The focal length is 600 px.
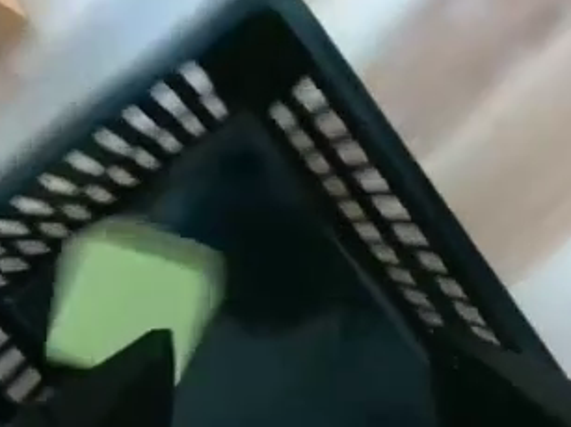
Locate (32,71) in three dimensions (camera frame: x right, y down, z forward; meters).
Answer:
(-0.064, -0.036, 0.151)

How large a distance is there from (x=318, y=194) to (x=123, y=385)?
91 mm

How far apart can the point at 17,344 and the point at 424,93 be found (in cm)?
12.3

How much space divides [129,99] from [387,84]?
8.2cm

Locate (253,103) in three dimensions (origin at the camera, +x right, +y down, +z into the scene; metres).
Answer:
(-0.008, -0.027, 0.151)

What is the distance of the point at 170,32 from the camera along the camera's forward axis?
0.15 m

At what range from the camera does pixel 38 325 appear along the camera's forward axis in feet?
0.51

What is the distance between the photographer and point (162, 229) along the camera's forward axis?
15.5 cm

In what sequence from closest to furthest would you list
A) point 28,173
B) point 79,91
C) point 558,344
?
1. point 28,173
2. point 79,91
3. point 558,344

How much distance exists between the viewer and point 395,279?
0.16 metres

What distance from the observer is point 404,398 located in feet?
0.55

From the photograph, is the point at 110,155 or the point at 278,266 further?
the point at 278,266

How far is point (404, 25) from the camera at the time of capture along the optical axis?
0.16 meters

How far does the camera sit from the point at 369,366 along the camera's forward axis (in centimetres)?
16.5

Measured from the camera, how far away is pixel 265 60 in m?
0.12

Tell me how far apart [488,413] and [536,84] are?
0.358ft

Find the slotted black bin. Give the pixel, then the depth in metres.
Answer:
(257,190), 0.157 metres

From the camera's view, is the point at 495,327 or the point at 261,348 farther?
the point at 261,348

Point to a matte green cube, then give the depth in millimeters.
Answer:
(125, 297), 124 millimeters
